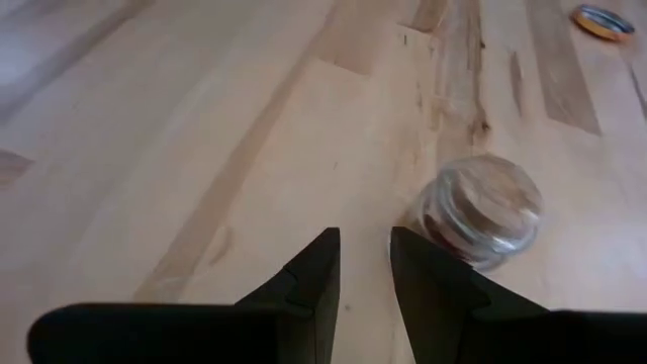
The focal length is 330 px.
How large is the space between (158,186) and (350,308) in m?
0.102

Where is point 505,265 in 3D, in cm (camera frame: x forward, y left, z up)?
(16.3, -9.0, -4.0)

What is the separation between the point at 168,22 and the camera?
0.714 feet

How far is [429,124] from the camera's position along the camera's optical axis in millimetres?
211

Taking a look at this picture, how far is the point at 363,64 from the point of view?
0.234 metres

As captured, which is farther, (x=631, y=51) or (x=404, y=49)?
(x=631, y=51)

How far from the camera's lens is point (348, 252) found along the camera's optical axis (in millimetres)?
151

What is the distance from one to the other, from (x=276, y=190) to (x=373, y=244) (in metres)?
0.054

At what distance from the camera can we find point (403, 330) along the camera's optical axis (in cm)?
13.6

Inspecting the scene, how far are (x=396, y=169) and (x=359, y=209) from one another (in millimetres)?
37

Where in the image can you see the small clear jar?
(480,206)

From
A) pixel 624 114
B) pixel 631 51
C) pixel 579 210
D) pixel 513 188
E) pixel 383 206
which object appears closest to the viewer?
pixel 513 188

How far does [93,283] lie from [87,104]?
0.098m

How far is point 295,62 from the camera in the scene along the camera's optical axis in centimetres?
22.0

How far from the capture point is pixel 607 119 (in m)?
0.254

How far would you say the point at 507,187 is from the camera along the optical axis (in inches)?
4.49

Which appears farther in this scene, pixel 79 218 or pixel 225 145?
pixel 225 145

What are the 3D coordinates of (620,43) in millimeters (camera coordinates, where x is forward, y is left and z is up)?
(335, -304, 147)

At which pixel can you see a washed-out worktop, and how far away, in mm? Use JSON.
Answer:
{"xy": [152, 152], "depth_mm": 160}
